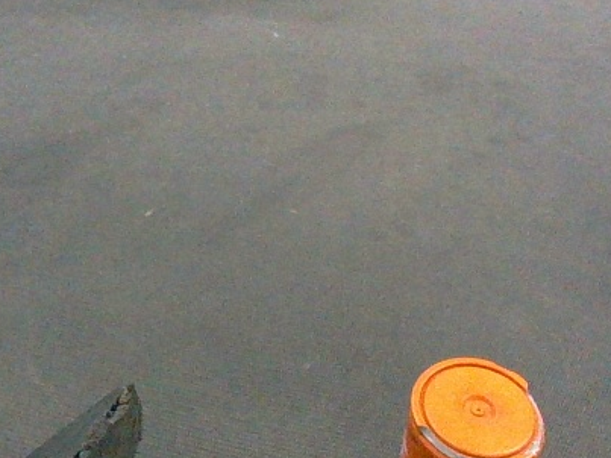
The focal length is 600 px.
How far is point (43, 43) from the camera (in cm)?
72.4
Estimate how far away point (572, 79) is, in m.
0.666
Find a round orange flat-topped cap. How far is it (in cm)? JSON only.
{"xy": [475, 402], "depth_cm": 20.4}
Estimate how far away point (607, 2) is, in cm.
91.4
